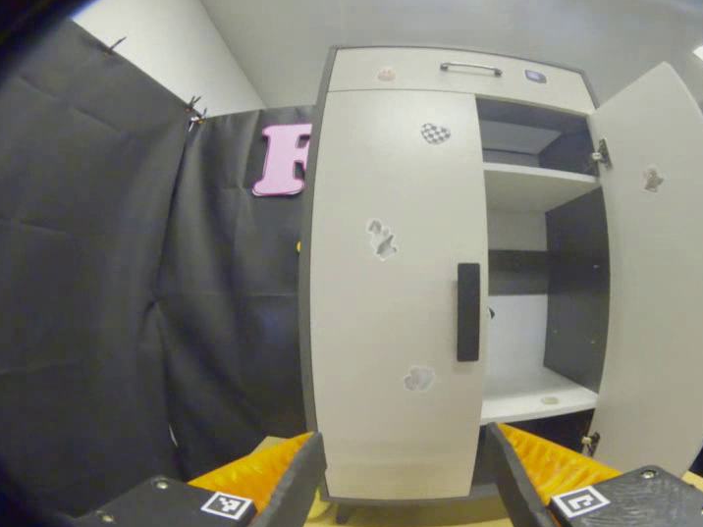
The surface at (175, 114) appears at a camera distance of 0.982 m.
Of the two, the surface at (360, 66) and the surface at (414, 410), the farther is the surface at (360, 66).
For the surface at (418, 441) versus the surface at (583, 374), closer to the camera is the surface at (418, 441).
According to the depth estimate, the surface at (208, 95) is 1.567 m from the camera.
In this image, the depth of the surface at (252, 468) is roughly 0.098 m.
